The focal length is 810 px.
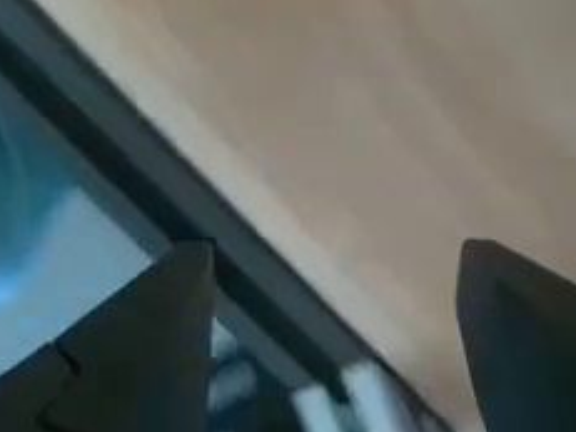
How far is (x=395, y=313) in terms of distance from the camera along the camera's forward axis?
16.6 centimetres

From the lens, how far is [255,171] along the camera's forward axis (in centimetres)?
15.0

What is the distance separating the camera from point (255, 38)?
0.444 ft

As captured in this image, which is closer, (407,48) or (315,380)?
(407,48)

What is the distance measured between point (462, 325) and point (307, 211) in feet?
0.17

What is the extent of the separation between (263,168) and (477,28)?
0.150ft

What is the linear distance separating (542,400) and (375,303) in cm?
8.2

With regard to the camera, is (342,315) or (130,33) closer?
(130,33)

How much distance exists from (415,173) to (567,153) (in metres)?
0.03

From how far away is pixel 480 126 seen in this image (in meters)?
0.14

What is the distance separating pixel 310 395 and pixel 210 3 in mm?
86

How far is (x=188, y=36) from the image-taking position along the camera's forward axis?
136mm

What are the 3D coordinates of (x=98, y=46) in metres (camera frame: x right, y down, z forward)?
(-0.033, -0.030, 0.137)

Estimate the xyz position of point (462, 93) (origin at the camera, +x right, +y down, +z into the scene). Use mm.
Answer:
(29, -21, 137)

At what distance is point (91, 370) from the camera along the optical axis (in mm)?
69

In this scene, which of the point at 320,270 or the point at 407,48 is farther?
the point at 320,270

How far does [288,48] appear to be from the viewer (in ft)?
0.45

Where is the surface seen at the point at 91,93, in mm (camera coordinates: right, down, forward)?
(-35, -22, 141)

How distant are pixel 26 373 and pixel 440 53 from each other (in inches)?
3.50

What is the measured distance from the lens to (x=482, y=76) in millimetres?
134

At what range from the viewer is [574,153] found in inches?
5.53
